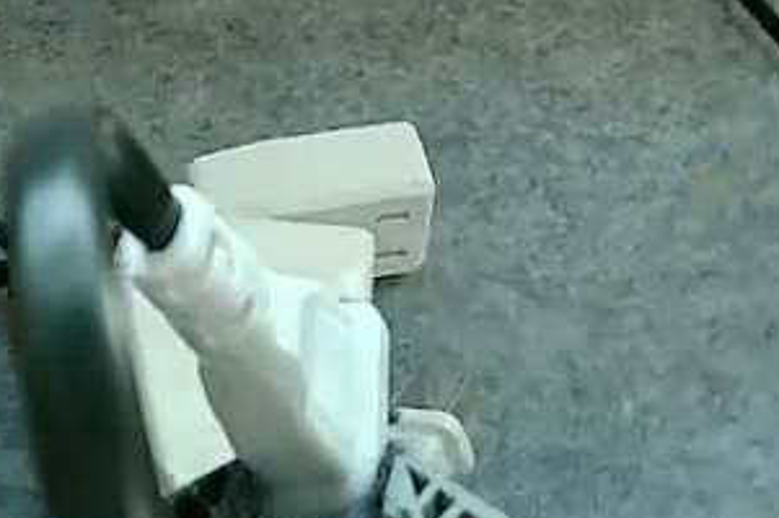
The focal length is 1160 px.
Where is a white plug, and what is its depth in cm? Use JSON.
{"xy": [348, 177], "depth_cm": 23.2}
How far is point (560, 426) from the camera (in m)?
0.230
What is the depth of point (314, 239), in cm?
21.9
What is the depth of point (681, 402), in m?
0.236
